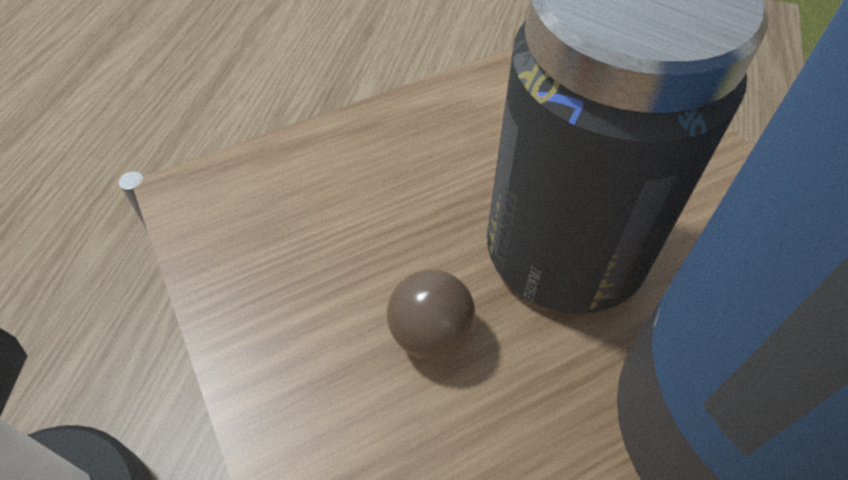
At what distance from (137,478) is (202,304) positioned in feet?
0.650

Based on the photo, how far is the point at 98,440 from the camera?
1.229 ft

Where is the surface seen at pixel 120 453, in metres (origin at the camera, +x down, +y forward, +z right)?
(0.126, 0.371, -0.179)

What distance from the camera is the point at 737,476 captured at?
147 millimetres

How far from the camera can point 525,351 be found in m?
0.217

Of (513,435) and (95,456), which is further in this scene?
(95,456)

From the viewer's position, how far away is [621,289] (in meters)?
0.211

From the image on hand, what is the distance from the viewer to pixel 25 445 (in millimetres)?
298

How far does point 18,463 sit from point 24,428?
15.3 cm

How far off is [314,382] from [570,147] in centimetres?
11.5

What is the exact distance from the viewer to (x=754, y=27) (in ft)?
0.471

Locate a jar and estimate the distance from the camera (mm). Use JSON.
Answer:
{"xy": [610, 138], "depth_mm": 152}

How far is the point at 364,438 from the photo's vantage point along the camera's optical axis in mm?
200

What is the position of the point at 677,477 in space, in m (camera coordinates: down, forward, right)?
(0.065, 0.171, 0.069)

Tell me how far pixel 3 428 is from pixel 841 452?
319 mm

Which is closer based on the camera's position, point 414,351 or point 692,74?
point 692,74

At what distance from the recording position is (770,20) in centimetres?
67.0

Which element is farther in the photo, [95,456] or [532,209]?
[95,456]
